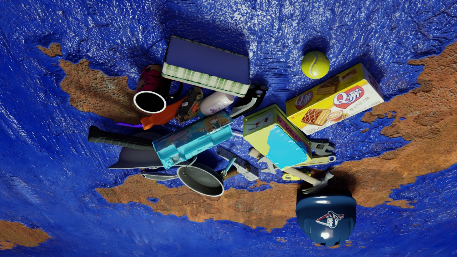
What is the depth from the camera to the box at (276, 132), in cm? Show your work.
Edges: (253, 113), (299, 163)
Physical span across the line of sight ≈ 21.0 cm
Span in the image = √((299 − 253)² + (163 − 113)²) = 68 px
Focal length ≈ 330 px
Depth = focal length × physical span / span in the image = 330 × 21.0 / 68 = 101.9 cm
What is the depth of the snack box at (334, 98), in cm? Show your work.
Edges: (292, 122), (376, 80)
Physical span across the line of sight ≈ 25.2 cm
Span in the image = √((376 − 292)² + (122 − 80)²) = 94 px
Depth = focal length × physical span / span in the image = 330 × 25.2 / 94 = 88.5 cm
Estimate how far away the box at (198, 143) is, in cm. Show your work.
Edges: (158, 156), (233, 120)
Physical span across the line of sight ≈ 23.4 cm
Span in the image = √((233 − 158)² + (156 − 120)²) = 83 px
Depth = focal length × physical span / span in the image = 330 × 23.4 / 83 = 93.0 cm
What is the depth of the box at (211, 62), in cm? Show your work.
Edges: (164, 56), (250, 79)
Physical span across the line of sight ≈ 20.9 cm
Span in the image = √((250 − 164)² + (79 − 56)²) = 89 px
Depth = focal length × physical span / span in the image = 330 × 20.9 / 89 = 77.5 cm
